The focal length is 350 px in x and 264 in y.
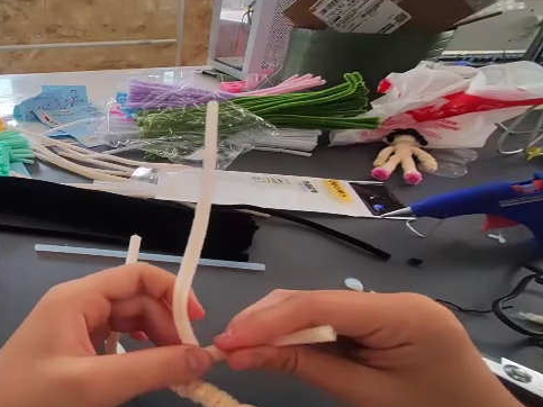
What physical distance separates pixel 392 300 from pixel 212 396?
0.086 metres

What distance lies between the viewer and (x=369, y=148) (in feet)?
2.001

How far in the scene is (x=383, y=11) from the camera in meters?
0.636

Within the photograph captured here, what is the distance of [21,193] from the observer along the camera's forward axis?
0.324m

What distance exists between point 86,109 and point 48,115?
0.272ft

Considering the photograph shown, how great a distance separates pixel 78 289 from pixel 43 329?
0.081 ft

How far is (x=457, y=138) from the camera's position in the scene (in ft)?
1.933

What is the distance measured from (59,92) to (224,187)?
18.98 inches

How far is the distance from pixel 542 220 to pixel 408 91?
0.961 feet

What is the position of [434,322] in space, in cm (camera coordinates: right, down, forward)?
(5.3, 5.6, 15.4)

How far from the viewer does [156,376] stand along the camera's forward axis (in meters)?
0.125

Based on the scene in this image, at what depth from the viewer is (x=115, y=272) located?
149 mm

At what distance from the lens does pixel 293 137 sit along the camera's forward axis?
523 millimetres

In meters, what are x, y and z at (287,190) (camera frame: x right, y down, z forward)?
(0.013, -0.019, 0.424)

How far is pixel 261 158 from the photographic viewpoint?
1.689 feet

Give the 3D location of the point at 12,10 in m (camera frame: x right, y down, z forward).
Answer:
(-1.443, -1.520, 1.692)

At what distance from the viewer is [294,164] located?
52.1 centimetres
